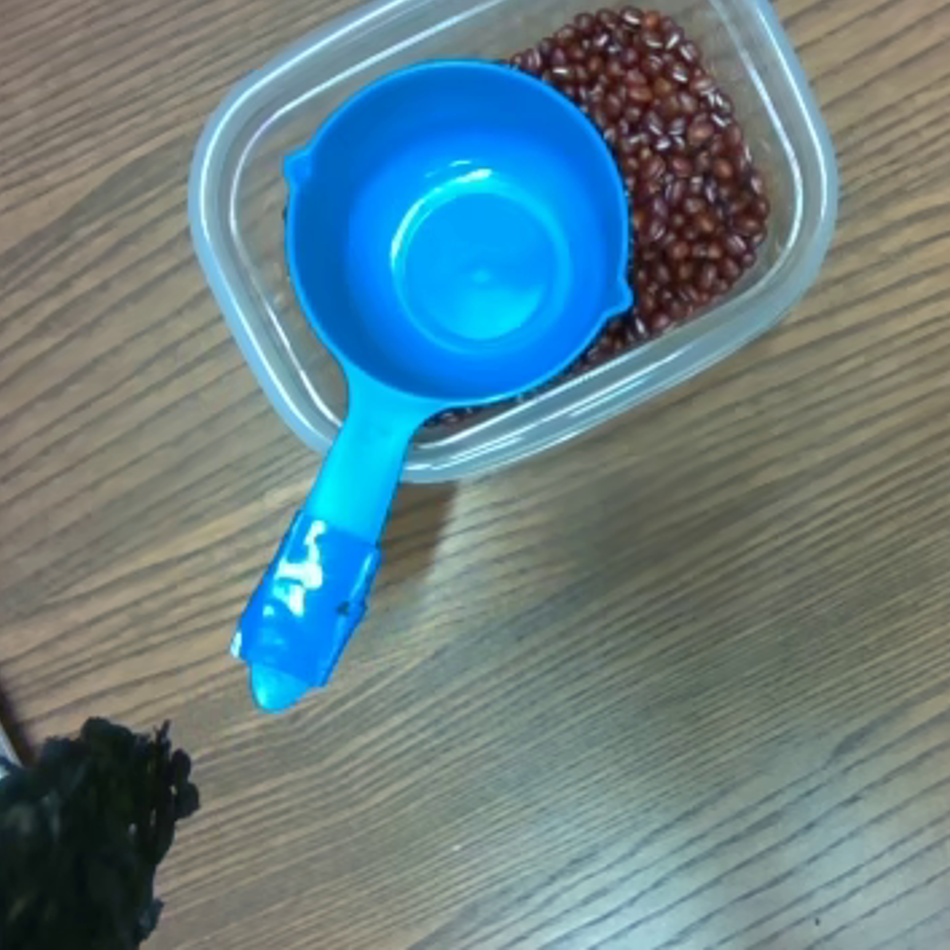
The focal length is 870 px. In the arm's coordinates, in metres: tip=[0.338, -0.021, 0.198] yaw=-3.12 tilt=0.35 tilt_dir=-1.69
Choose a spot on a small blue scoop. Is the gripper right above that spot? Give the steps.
Small blue scoop: pixel (454, 216)
Where the gripper would land: (571, 516)
Gap right in the image ≈ -0.036 m
Gap up in the image ≈ 0.096 m
Image right, in the arm's axes = (cos(yaw), sin(yaw)) = (cos(-3.12), sin(-3.12)) = (-1.000, -0.022)
Image up, in the arm's axes = (-sin(yaw), cos(yaw)) = (0.022, -1.000)
Move = gap right · image right + gap up · image up = -0.036 · (-1.000, -0.022) + 0.096 · (0.022, -1.000) = (0.038, -0.095) m
New position = tip + move = (0.338, -0.021) + (0.038, -0.095) = (0.376, -0.116) m
Length of the move = √(0.038² + (-0.095)²) = 0.102 m
Lined up (within 0.02 m)? 0.102 ≥ 0.02, so no
